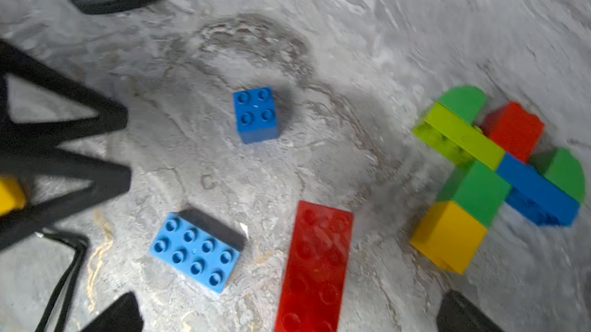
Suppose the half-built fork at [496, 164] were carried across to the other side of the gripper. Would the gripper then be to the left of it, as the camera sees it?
no
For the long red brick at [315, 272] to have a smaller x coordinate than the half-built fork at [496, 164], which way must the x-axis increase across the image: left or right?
right
